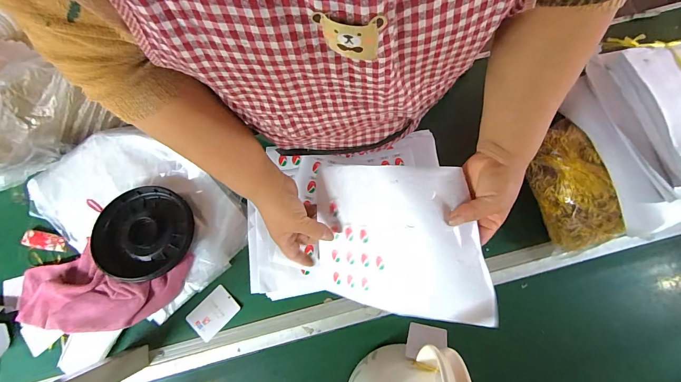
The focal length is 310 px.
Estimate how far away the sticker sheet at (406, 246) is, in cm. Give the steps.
Endpoints: (318, 246), (481, 247)
Physical size ≈ 20.8 cm
Size in the image = √((481 − 318)² + (247 − 246)²) = 163 px
Distance from the camera = focal length × physical size ÷ size in the image = 310 × 20.8 ÷ 163 = 39.6 cm
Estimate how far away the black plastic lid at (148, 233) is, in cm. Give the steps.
Endpoints: (91, 233), (194, 233)
Physical size ≈ 15.7 cm
Size in the image = 194 − 91 = 103 px
Distance from the camera = focal length × physical size ÷ size in the image = 310 × 15.7 ÷ 103 = 47.3 cm
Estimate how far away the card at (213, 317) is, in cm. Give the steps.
Endpoints: (194, 331), (231, 296)
Physical size ≈ 7.7 cm
Size in the image = √((231 − 194)² + (331 − 296)²) = 51 px
Distance from the camera = focal length × physical size ÷ size in the image = 310 × 7.7 ÷ 51 = 46.8 cm
